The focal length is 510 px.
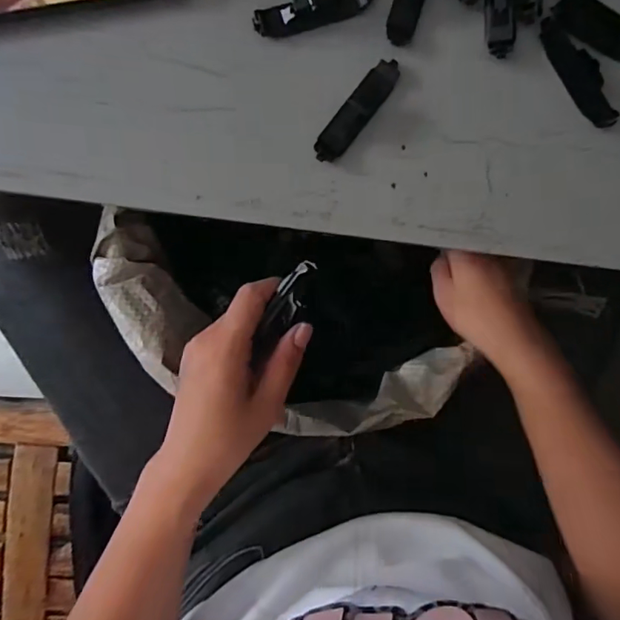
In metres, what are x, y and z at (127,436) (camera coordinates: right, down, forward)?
(-0.157, 0.106, 0.458)

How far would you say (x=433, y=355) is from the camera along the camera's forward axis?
43.9 centimetres

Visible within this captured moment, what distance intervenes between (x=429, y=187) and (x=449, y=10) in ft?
0.386

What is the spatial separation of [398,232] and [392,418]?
0.517ft

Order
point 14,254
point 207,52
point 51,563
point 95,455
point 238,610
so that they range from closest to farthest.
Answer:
point 207,52 → point 238,610 → point 14,254 → point 95,455 → point 51,563

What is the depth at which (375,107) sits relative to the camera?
318 mm

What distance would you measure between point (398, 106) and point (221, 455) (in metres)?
0.246

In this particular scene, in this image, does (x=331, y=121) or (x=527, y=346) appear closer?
(x=331, y=121)

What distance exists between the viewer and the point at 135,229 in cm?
40.5

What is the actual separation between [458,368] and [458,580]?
0.147 meters

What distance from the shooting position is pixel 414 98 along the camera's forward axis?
1.060ft

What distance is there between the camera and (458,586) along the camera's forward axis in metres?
0.351

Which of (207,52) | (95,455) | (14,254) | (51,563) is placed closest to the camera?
(207,52)

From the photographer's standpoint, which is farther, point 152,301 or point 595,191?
point 152,301

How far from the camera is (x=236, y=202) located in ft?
1.058

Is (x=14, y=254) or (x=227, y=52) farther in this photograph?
(x=14, y=254)

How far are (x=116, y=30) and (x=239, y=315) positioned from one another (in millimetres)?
194

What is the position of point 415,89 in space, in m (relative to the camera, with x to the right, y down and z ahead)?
(0.072, -0.149, 0.322)

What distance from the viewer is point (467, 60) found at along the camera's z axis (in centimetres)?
31.9

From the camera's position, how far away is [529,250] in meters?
0.332

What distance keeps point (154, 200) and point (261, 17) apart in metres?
0.136

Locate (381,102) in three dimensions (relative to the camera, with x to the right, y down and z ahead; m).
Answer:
(0.048, -0.138, 0.319)

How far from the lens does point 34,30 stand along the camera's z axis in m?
0.304
